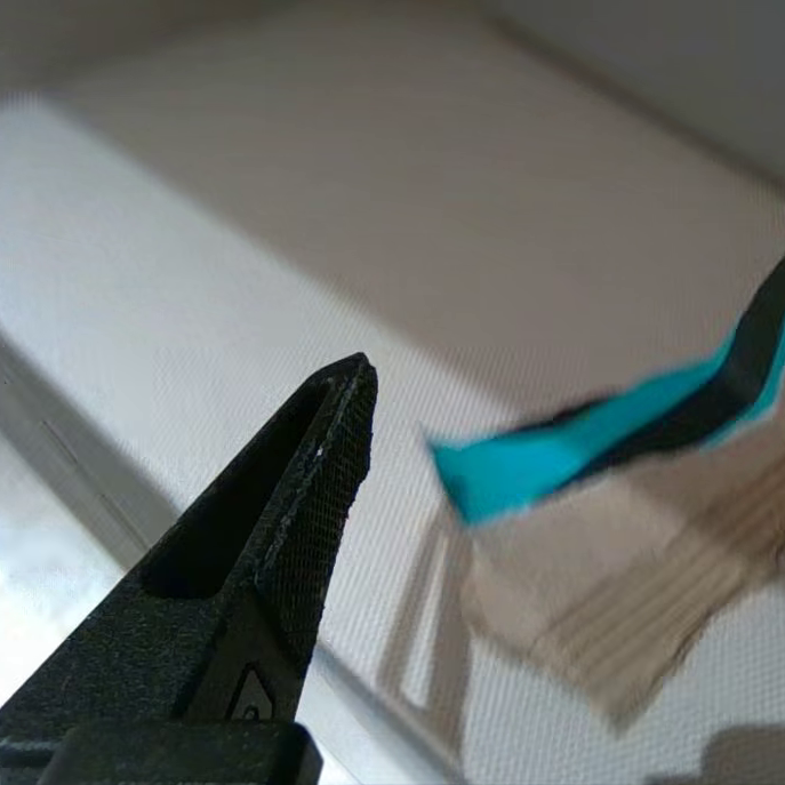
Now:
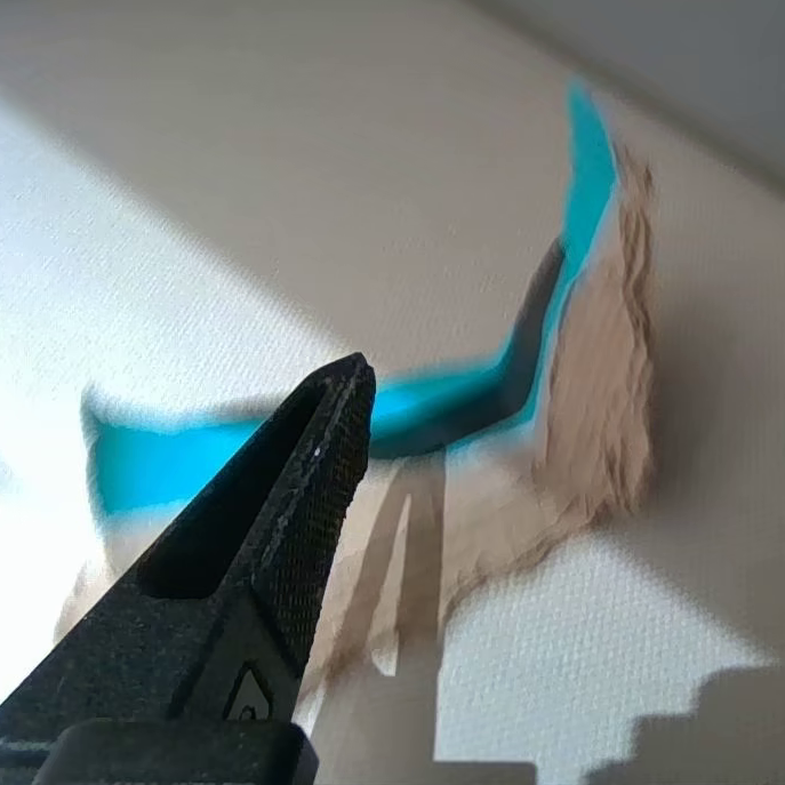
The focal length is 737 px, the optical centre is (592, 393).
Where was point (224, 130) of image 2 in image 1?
[364, 196]
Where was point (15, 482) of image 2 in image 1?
hidden
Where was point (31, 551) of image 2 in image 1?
hidden
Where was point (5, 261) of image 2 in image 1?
[181, 321]
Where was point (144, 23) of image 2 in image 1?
[271, 94]
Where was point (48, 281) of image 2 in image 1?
[225, 340]
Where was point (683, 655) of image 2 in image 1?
out of view
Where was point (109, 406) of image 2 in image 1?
hidden
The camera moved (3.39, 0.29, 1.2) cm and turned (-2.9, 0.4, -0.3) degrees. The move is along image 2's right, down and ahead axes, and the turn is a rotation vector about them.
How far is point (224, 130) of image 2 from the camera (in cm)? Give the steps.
Match in image 1: (364, 196)
Lens distortion: small
With the camera's turn undone = (364, 196) rotated by (2.9, -0.4, 0.3) degrees = (356, 154)
Disparity in x = 356 − 224 = 132 px
Pixels from centre = 356 − 592 = -236 px
Depth = (focal length × move right − pixels from centre × move ahead) ÷ disparity = (737 × 3.39 − (-236) × 1.2) ÷ 132 = (2498.43 − (-283.2)) ÷ 132 = 2781.63 ÷ 132 = 21.1 cm
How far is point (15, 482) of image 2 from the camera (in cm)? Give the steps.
Match in image 1: hidden, so can't triangulate
Estimated depth ≈ 13.9 cm
